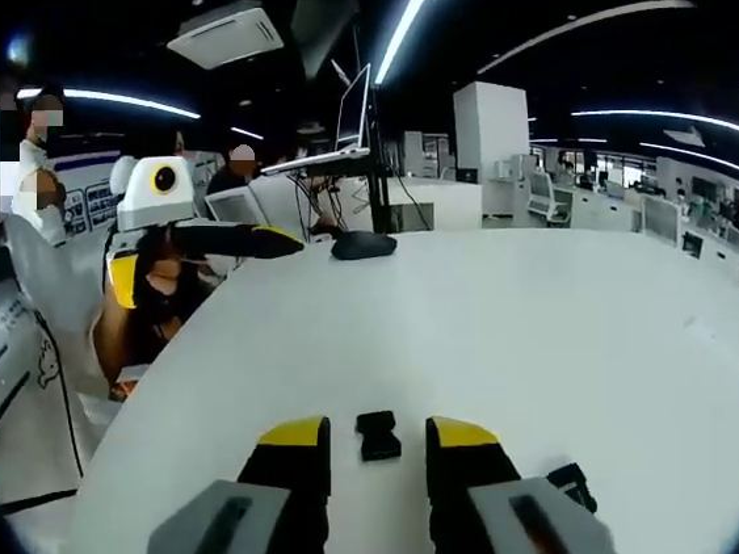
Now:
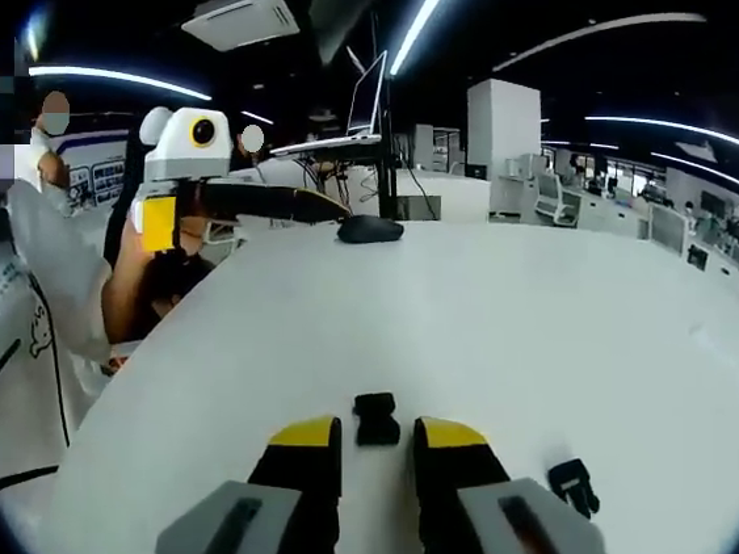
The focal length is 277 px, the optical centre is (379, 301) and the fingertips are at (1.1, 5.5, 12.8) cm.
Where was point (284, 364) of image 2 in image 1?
[285, 383]
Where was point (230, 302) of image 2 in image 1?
[230, 325]
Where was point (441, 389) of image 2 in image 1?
[439, 399]
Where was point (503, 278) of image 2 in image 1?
[497, 286]
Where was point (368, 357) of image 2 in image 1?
[365, 372]
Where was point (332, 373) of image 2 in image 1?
[332, 390]
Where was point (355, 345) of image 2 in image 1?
[353, 362]
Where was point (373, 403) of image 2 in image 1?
[374, 421]
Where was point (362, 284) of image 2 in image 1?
[358, 299]
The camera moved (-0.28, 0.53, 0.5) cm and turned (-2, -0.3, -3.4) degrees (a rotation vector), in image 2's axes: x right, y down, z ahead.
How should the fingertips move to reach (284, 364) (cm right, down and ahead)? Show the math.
Same point in image 1: (285, 383)
Lens distortion: small
Without the rotation = (285, 383) rotated by (2, 0.3, 3.4) degrees = (283, 367)
Disparity in y = 367 - 364 = 3 px, too small to triangulate
Depth ~ 17.2 cm
Right of the camera ~ -6.3 cm
Down from the camera ~ 4.2 cm
Offset = (right, down, depth) - fingertips = (-6.3, 4.2, 17.2) - (1.1, 5.5, 12.8) = (-7.4, -1.3, 4.4) cm
Between the fingers? no
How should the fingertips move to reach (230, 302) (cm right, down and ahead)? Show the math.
Same point in image 1: (230, 325)
Lens distortion: too large to triangulate
Depth ~ 25.1 cm
Right of the camera ~ -15.1 cm
Down from the camera ~ 0.2 cm
Offset = (right, down, depth) - fingertips = (-15.1, 0.2, 25.1) - (1.1, 5.5, 12.8) = (-16.2, -5.3, 12.3) cm
Between the fingers? no
